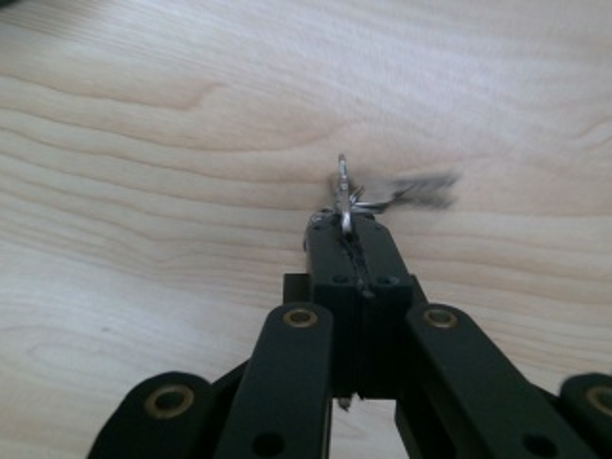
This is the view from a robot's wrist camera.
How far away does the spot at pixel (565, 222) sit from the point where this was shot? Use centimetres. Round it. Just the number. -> 17
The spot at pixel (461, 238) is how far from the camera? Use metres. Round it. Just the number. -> 0.17
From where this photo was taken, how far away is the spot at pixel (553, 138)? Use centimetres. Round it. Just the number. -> 17
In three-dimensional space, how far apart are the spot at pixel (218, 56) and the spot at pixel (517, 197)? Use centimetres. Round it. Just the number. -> 13
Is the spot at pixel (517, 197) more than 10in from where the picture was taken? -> No
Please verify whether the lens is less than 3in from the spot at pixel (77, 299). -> No
